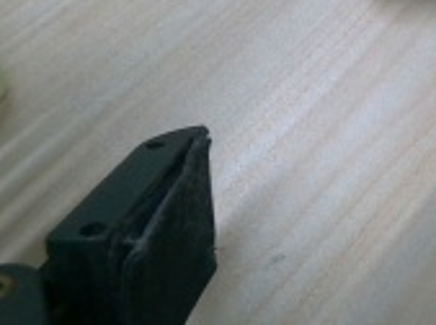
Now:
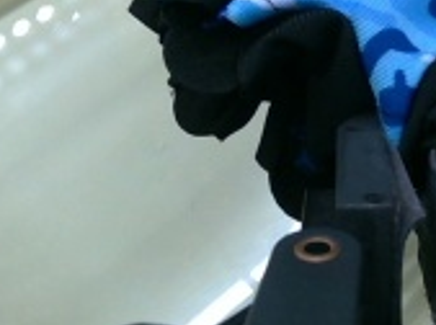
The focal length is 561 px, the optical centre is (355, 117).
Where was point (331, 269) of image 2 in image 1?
on the gripper
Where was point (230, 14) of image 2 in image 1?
moved
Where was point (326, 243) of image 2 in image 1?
on the gripper
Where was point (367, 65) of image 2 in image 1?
moved
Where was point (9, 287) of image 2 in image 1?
out of view
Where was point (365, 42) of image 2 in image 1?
moved
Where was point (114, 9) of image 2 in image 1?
out of view
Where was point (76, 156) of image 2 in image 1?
out of view
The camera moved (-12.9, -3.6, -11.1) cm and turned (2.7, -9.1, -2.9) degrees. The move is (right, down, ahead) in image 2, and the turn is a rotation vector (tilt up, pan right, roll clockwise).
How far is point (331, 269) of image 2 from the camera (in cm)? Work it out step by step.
Same point in image 1: it moves with the camera, so can't triangulate
Estimated depth ≈ 6.3 cm
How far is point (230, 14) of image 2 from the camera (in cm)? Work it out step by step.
Same point in image 1: it moved, so can't triangulate
Estimated depth ≈ 8.8 cm
